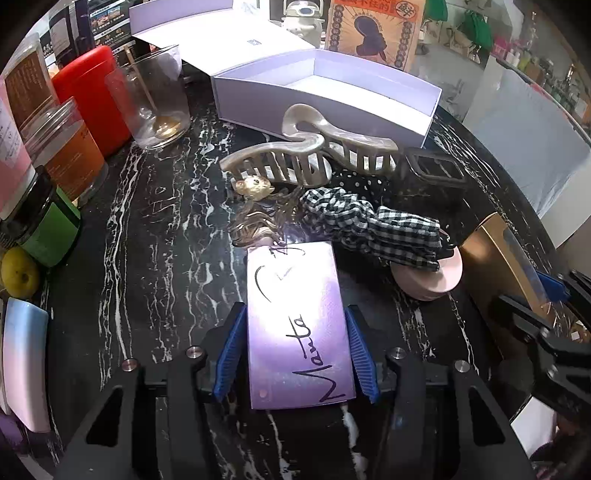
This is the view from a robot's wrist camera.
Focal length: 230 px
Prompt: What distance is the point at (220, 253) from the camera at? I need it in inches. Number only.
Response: 5.7

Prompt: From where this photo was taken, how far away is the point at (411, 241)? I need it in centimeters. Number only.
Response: 10.3

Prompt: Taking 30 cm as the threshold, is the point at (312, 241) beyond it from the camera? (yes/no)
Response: No.

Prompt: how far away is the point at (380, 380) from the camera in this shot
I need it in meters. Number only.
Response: 0.063

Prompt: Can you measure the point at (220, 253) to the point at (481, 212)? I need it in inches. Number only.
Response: 9.7

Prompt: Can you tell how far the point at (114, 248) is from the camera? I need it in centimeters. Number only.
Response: 14.4

